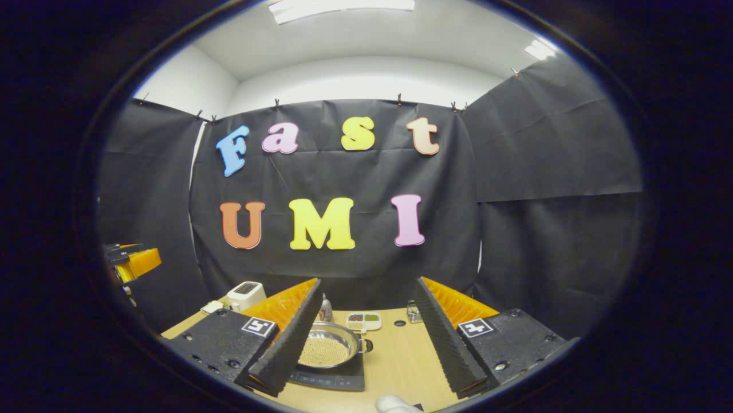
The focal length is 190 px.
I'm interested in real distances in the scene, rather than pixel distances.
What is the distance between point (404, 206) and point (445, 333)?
3.078ft

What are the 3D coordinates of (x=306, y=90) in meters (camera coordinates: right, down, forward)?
(-0.471, -1.025, 1.060)

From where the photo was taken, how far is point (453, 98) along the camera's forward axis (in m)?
1.117

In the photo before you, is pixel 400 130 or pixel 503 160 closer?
pixel 503 160

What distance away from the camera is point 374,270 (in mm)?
942

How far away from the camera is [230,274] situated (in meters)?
0.841

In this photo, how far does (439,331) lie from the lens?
0.245ft

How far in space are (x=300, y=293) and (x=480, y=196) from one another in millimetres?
1126

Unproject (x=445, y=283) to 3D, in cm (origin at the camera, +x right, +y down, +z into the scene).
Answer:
(44.5, 47.7, 93.7)

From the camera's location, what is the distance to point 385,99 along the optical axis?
1099mm

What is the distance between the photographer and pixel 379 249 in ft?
3.144

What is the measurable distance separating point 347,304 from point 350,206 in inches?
24.74

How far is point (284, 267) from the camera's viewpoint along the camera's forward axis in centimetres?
89.9

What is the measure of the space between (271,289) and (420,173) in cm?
115.1

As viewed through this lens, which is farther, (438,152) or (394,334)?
(438,152)

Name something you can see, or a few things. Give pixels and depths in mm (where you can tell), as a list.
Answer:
- toaster [245, 295]: 619 mm
- table [401, 359]
- divided tray [364, 320]: 710 mm
- pot [327, 350]
- cooktop [330, 379]

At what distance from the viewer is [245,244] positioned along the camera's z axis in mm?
877

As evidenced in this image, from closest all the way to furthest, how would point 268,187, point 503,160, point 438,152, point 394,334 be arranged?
point 394,334
point 503,160
point 268,187
point 438,152
